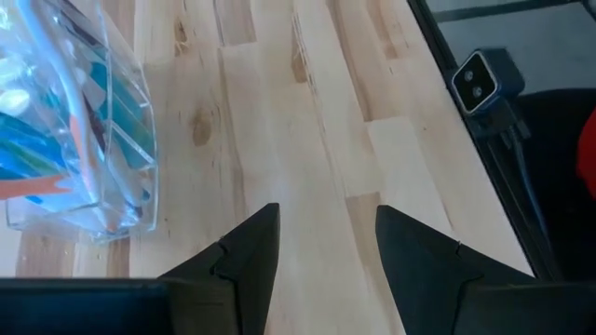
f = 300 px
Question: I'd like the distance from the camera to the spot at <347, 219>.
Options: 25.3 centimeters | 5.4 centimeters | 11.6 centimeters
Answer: 25.3 centimeters

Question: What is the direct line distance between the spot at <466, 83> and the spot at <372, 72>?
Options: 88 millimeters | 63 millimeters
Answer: 88 millimeters

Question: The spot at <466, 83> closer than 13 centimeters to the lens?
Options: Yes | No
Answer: No

